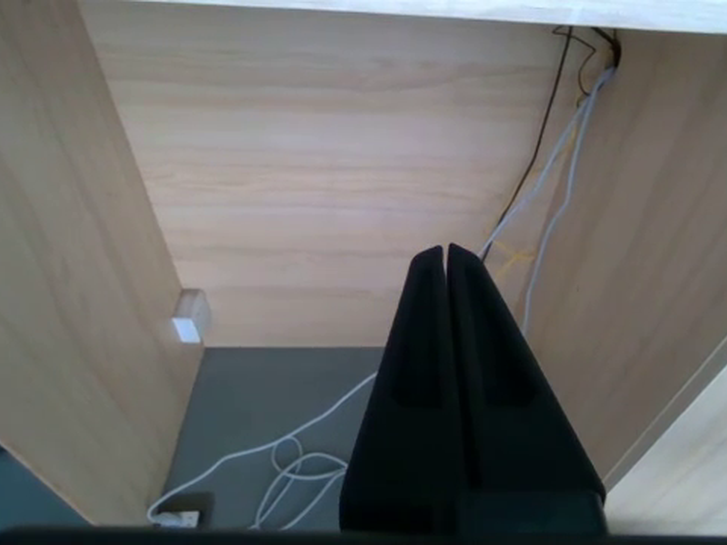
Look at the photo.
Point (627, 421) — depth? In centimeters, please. 62.4 centimeters.
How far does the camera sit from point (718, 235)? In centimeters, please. 47.5 centimeters.
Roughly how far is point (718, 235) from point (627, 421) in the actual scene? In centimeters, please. 27.5 centimeters.
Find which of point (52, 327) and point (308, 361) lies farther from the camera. Point (308, 361).
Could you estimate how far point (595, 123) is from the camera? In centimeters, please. 72.5 centimeters.
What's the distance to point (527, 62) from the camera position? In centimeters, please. 72.3 centimeters.
